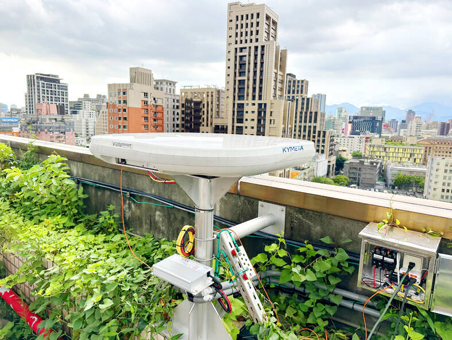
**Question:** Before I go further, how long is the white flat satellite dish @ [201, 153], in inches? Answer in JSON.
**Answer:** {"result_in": 33.0}

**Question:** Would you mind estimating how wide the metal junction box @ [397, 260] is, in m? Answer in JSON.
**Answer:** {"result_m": 0.314}

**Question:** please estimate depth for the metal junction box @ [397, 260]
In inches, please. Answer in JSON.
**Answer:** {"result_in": 66.6}

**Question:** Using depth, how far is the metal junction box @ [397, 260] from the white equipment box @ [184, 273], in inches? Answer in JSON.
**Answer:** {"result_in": 37.6}

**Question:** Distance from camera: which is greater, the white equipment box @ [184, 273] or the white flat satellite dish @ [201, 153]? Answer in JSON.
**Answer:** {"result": "white equipment box"}

